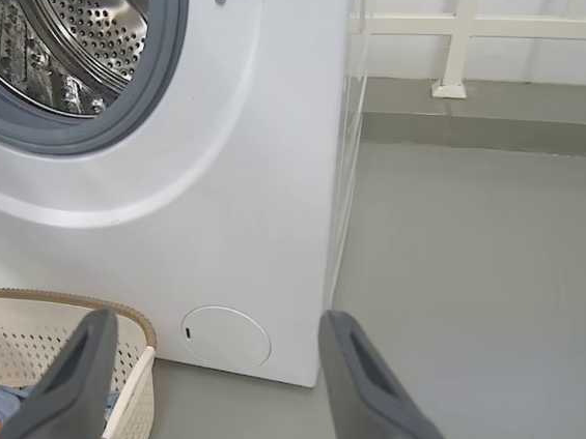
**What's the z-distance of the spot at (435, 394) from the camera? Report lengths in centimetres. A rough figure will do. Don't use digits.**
Sixty-two centimetres

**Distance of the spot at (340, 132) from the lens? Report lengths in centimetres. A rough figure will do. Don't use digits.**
Forty-three centimetres

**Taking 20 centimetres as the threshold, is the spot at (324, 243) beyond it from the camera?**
Yes

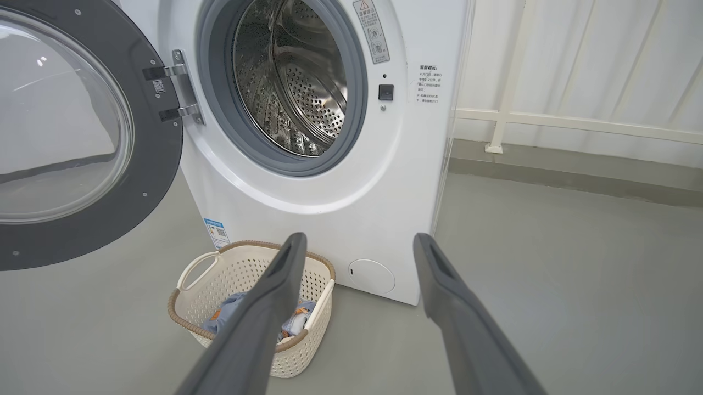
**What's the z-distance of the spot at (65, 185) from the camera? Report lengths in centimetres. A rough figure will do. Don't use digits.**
Forty centimetres

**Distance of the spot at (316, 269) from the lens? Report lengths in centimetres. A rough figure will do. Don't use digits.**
Fifty-eight centimetres

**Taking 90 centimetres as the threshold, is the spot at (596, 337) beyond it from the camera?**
No

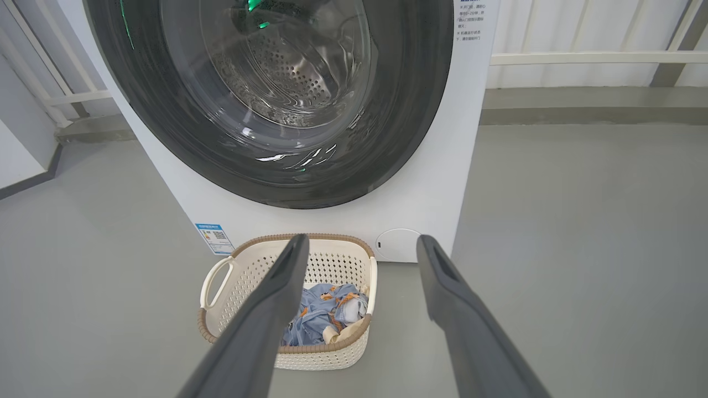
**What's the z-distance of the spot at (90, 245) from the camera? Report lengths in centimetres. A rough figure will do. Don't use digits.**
Eighty centimetres

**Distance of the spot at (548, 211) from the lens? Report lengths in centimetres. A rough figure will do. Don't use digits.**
Sixty-nine centimetres

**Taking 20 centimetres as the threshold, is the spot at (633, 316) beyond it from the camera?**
Yes

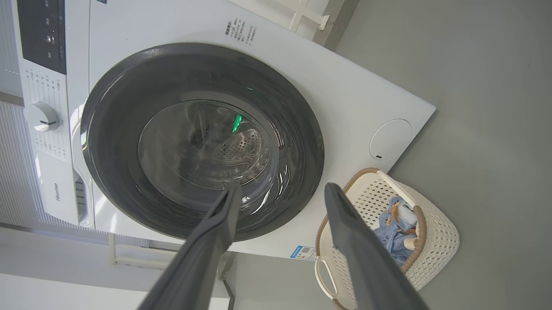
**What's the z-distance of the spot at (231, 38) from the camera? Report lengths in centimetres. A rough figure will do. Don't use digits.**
Thirty-four centimetres

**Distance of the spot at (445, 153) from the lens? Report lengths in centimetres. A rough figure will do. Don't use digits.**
Forty-four centimetres

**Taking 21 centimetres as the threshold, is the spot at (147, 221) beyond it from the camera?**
Yes

